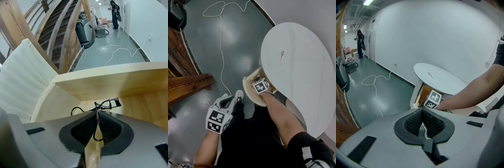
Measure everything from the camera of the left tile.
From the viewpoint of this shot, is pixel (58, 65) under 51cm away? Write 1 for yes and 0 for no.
0

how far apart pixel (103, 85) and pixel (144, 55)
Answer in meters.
It comes to 1.309m.

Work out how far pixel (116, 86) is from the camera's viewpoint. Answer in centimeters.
Roughly 9.4cm from the viewpoint.

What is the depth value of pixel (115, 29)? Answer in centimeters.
It's 201.9cm away.

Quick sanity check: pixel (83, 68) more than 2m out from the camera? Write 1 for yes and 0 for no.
0

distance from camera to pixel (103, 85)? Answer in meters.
Around 0.096m.

